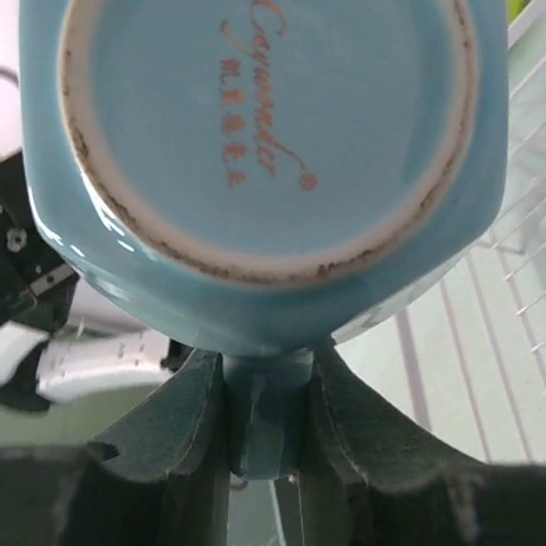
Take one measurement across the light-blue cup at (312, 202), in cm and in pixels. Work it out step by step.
Real size ≈ 7.5 cm
Opposite edges: (32, 202), (499, 202)
Size in the image = 499 − 32 = 467 px
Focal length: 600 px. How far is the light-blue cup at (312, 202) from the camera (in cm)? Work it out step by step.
Distance from the camera = focal length × real size ÷ size in the image = 600 × 7.5 ÷ 467 = 9.6 cm
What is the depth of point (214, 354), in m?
0.110
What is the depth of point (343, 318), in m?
0.094
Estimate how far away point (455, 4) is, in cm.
9.2
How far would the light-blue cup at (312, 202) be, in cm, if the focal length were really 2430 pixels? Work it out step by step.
Distance from the camera = focal length × real size ÷ size in the image = 2430 × 7.5 ÷ 467 = 39.0 cm
